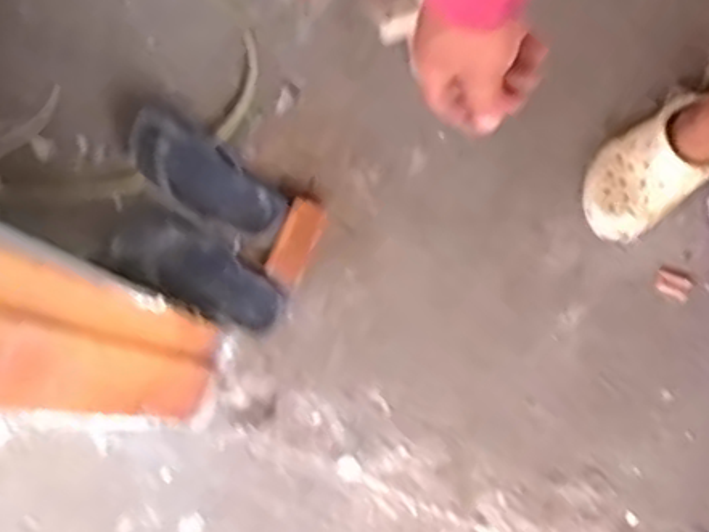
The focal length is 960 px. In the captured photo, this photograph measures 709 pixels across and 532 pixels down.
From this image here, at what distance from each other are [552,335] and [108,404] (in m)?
0.531

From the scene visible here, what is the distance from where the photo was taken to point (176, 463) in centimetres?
123.7

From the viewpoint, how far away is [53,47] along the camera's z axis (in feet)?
4.319

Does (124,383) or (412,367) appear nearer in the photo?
(124,383)

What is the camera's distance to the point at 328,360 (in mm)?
1192

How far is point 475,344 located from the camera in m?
1.188

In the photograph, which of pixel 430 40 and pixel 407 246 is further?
pixel 407 246

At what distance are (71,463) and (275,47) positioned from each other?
59.0 centimetres

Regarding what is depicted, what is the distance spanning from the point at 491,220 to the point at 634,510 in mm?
394

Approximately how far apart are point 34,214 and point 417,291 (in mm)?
482

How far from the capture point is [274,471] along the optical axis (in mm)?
1241

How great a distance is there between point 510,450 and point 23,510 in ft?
1.979

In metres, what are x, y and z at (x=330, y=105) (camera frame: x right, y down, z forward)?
(-0.030, -0.212, 1.266)

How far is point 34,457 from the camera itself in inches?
49.48

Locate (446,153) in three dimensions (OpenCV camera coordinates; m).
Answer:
(0.120, -0.146, 1.232)

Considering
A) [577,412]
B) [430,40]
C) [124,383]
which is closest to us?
[430,40]

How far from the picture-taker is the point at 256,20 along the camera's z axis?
129.7 centimetres

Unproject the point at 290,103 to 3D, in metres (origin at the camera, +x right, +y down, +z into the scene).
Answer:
(-0.082, -0.213, 1.264)

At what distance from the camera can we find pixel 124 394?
0.984 meters

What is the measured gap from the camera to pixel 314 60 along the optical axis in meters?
1.274

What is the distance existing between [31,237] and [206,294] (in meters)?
0.217

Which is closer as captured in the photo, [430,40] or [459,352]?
[430,40]

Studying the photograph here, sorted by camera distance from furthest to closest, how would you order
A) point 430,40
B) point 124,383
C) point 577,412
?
1. point 577,412
2. point 124,383
3. point 430,40
